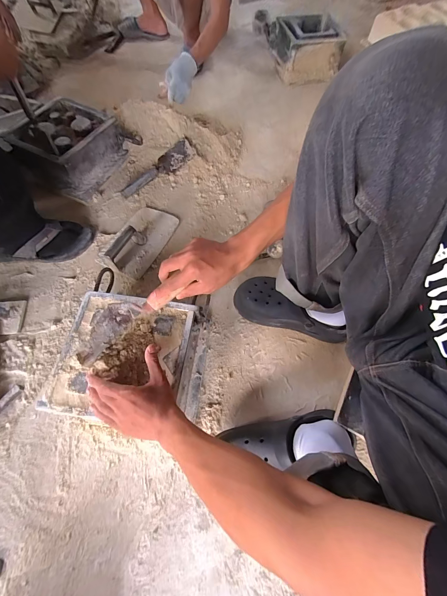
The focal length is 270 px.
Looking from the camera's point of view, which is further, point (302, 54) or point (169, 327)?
point (302, 54)

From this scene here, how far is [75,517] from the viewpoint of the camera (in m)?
0.491

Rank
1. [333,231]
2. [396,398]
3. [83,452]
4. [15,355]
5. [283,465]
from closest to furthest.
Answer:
[333,231]
[396,398]
[283,465]
[83,452]
[15,355]

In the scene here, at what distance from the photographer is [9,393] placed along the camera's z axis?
57.9 centimetres

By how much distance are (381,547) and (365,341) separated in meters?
0.287

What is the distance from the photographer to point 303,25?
44.38 inches

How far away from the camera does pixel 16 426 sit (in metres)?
0.557

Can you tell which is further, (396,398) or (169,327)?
(169,327)

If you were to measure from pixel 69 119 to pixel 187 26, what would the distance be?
756mm

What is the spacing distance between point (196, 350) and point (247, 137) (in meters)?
0.817

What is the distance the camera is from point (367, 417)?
379 mm

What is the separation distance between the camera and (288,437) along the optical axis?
17.44 inches

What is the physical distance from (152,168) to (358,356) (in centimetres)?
80.3

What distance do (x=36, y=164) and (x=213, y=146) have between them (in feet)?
1.781

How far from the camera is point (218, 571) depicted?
452 millimetres

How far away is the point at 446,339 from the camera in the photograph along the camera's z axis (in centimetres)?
23.4

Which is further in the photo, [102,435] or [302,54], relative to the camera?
[302,54]

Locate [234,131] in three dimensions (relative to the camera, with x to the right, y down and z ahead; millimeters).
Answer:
(39, -608, 970)

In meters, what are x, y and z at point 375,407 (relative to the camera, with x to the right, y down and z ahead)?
(0.213, 0.152, 0.371)

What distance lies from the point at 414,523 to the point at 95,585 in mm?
571

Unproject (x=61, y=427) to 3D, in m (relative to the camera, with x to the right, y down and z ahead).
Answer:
(-0.340, 0.272, 0.557)

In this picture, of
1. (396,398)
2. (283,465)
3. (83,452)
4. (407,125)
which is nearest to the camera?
(407,125)

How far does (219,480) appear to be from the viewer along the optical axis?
0.252 m
